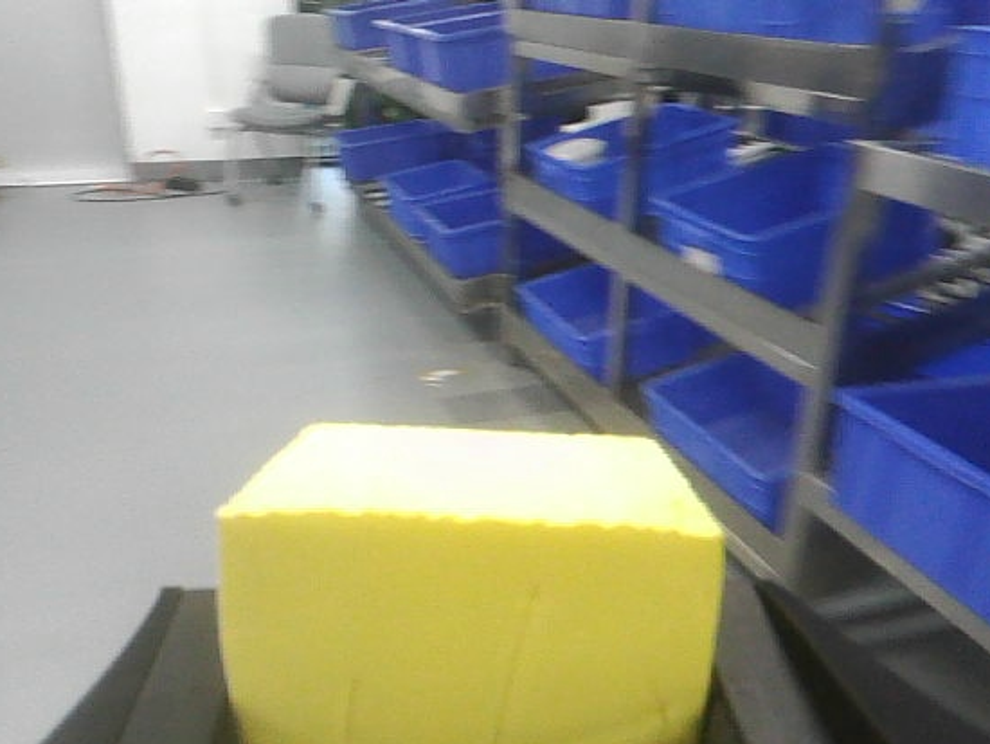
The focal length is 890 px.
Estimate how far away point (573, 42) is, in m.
2.031
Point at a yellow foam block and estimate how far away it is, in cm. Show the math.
Position in the image: (468, 651)
Edges: (222, 644), (713, 644)
Size in pixels = 713 - 222 = 491 px
Real size ≈ 4.9 cm
Depth = focal length · real size / size in pixels = 890 · 4.9 / 491 = 8.9 cm
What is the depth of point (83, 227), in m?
3.777
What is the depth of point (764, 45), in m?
1.455
